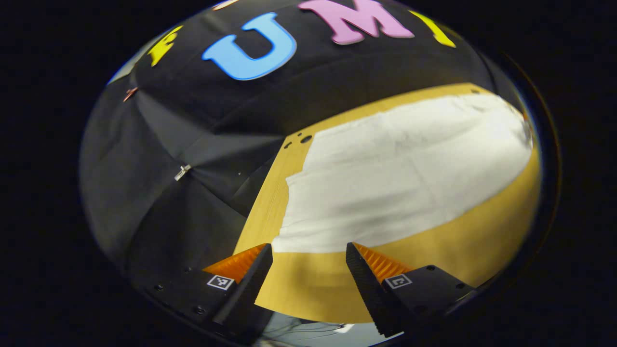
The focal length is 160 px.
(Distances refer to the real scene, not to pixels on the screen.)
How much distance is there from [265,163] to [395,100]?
24.28 inches

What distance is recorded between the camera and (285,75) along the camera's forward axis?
0.385 meters

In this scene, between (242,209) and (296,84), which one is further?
(242,209)

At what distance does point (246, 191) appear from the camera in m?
0.670

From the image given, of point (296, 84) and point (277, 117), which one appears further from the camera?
point (277, 117)

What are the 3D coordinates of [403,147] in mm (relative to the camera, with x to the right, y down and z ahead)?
(192, -67, 267)

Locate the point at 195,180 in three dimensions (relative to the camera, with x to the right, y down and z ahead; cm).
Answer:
(-52.3, 2.3, 57.7)

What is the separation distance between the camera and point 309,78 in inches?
15.69

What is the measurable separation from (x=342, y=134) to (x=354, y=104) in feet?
0.639

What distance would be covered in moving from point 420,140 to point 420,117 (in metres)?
0.110

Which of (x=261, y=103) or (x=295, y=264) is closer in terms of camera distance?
(x=295, y=264)

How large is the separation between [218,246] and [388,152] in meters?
0.758

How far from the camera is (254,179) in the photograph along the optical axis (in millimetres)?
672

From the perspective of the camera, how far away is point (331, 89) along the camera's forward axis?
44.1cm

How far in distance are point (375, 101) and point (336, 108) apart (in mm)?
156

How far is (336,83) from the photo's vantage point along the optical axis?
41.4 cm

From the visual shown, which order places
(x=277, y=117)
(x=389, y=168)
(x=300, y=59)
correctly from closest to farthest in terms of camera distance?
1. (x=389, y=168)
2. (x=300, y=59)
3. (x=277, y=117)

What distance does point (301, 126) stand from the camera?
1.945 feet

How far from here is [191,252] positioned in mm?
431

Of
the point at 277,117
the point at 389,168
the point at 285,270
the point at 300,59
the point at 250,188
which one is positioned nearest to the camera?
the point at 285,270

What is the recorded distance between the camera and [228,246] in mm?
586

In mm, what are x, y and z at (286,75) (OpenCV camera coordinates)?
(-70, -358, 386)

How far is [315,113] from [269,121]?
183 millimetres
